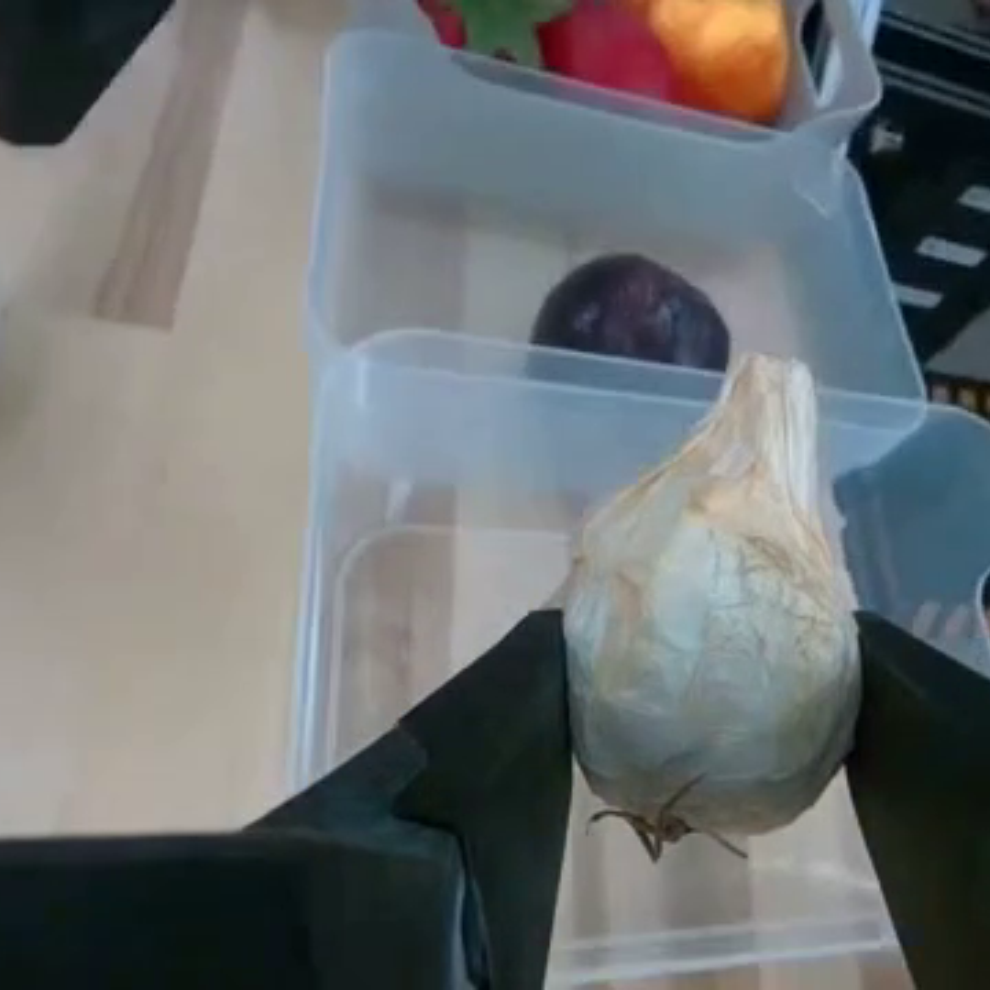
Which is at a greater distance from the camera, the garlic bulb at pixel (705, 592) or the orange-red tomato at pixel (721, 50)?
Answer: Farther: the orange-red tomato
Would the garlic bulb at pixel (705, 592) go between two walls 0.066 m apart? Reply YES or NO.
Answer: YES.
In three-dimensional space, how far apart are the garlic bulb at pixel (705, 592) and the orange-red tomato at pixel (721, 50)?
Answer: Roughly 30.5 cm in a straight line.
